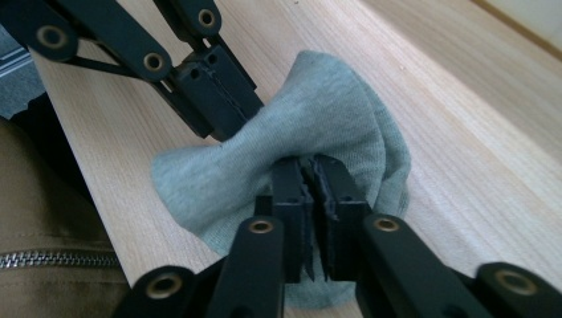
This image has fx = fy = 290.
Please report the distance between the lens and the cloth at 318,119. Roughly 8.4 cm
Which is the more distant of the spot at pixel 247,89 and the spot at pixel 106,101? The spot at pixel 106,101
What's the camera depth reading for the spot at pixel 153,106? Roughly 15.1 cm
How far into the scene is the spot at pixel 538,176, counting from the camera? Roughly 12.0 cm
In this image, is the spot at pixel 363,143 over 20 cm away from the camera? Answer yes or no. No
is the spot at pixel 358,147 further away than 4 cm from cam
Answer yes or no. Yes
How far away does the spot at pixel 211,104 sit from the point where this was shot? Roughly 9.3 cm
how far is the spot at pixel 247,89 from the cloth at 318,119 in real life Roughly 3.0 cm
